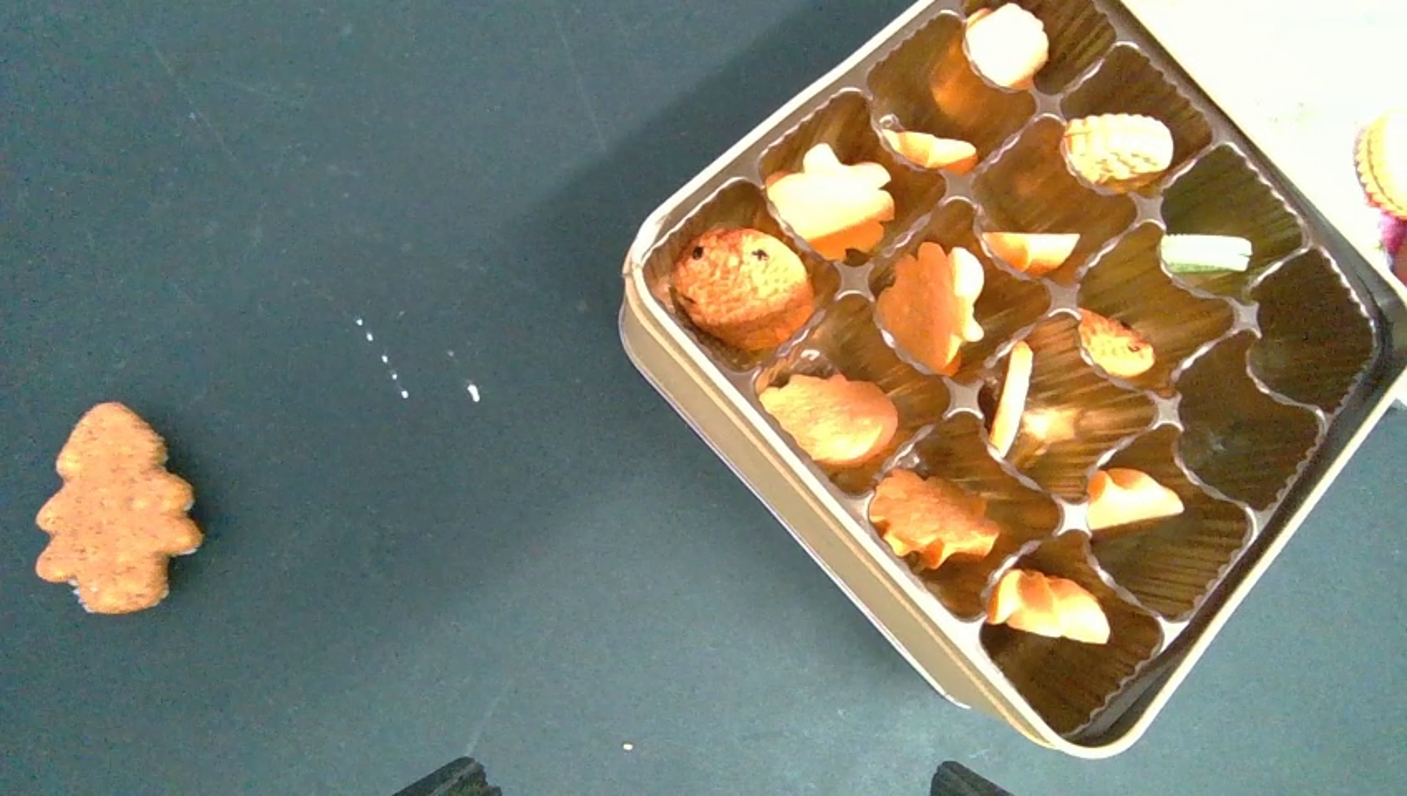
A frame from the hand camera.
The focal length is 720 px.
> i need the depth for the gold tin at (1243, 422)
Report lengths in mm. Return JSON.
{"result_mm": 225}
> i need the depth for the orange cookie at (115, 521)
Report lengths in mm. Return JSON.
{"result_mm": 191}
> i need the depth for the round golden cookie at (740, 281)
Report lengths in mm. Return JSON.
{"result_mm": 206}
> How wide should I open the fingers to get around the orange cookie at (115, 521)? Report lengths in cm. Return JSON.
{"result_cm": 3.6}
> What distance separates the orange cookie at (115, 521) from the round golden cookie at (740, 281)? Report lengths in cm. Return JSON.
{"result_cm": 18.1}
